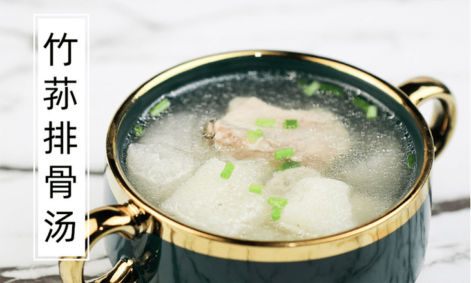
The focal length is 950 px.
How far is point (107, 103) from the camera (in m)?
0.527
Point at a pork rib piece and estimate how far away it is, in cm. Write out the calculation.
Location: (303, 138)
Opposite edges: (207, 125), (349, 142)
Span in the image = √((349 - 207)² + (142 - 125)²) = 143 px
Physical span ≈ 6.1 cm
Distance = focal length · physical span / span in the image = 950 · 6.1 / 143 = 40.5 cm
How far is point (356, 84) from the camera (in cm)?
43.3
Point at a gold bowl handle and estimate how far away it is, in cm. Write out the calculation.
Location: (440, 109)
Opposite edges: (419, 77), (449, 139)
Span in the image = √((449 - 419)² + (139 - 77)²) = 69 px
Physical span ≈ 3.1 cm
Distance = focal length · physical span / span in the image = 950 · 3.1 / 69 = 42.7 cm
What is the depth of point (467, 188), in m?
0.470
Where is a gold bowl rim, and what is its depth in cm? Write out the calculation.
Location: (274, 248)
Opposite edges: (106, 173), (428, 189)
Span in the image = √((428 - 106)² + (189 - 173)²) = 322 px
Physical span ≈ 11.7 cm
Distance = focal length · physical span / span in the image = 950 · 11.7 / 322 = 34.5 cm
